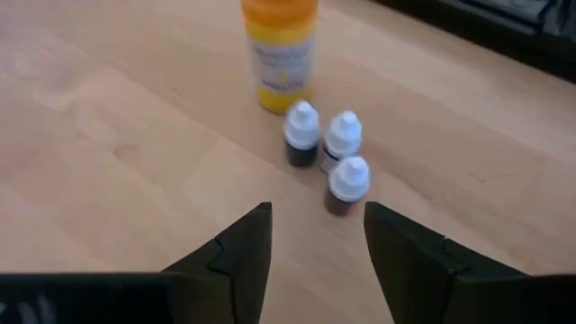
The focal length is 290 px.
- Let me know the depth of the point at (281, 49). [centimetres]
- Estimated at 13.6 cm.
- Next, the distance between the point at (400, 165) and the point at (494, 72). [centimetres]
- 10.2 cm
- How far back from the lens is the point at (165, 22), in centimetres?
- Maybe 22.4 cm.
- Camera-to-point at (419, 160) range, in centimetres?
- 17.2 cm, roughly.
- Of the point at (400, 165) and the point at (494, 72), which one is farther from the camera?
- My answer is the point at (494, 72).
